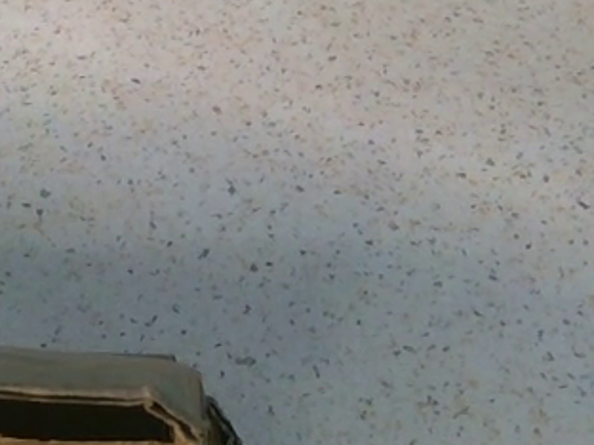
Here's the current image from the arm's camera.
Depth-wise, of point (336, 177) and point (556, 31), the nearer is point (336, 177).
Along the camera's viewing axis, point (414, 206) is 320 mm out.
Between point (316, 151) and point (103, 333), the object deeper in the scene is point (316, 151).
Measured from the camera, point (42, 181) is 303 mm away.
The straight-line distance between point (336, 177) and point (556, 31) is 140 mm.
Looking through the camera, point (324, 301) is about 294 mm away.
